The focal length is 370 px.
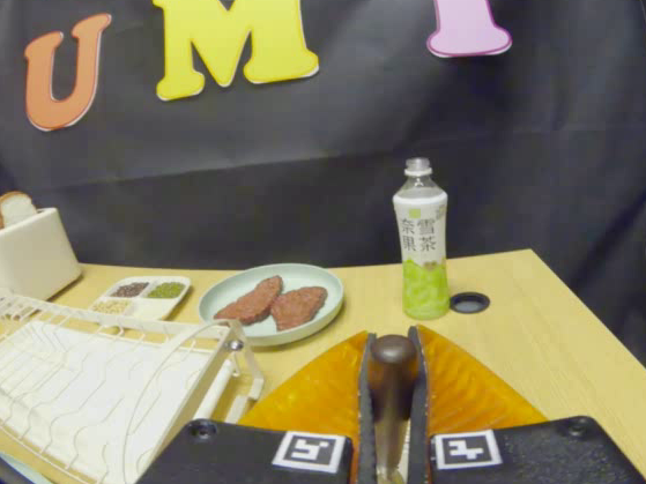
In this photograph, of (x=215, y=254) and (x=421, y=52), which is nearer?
(x=421, y=52)

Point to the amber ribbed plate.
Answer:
(309, 401)

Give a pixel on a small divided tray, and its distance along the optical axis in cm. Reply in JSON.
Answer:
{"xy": [142, 292], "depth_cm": 56.3}

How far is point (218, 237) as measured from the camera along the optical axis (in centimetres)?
75.8

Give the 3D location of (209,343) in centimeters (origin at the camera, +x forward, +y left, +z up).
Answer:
(42.8, 14.2, -14.6)

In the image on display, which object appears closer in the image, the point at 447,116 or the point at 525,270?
the point at 525,270

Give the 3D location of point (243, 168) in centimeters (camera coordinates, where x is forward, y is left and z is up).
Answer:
(69.8, 15.8, 15.7)

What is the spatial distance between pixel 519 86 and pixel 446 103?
0.155 m

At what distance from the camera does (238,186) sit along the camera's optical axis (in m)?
0.712

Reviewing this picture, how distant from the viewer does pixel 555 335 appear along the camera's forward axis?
0.339 meters

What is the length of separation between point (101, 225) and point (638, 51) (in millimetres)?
1302

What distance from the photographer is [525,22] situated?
515 mm

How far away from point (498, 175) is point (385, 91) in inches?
11.27

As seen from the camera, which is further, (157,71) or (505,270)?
(157,71)

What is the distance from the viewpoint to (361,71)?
0.604m

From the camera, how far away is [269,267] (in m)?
0.602

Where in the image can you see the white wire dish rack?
(84, 379)

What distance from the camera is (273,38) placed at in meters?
0.598

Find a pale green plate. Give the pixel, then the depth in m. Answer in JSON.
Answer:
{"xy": [327, 282], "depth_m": 0.552}

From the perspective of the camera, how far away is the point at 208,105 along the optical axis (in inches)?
25.91

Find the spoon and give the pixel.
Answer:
(393, 392)

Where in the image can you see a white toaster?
(23, 252)

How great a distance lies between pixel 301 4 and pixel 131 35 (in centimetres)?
38.7
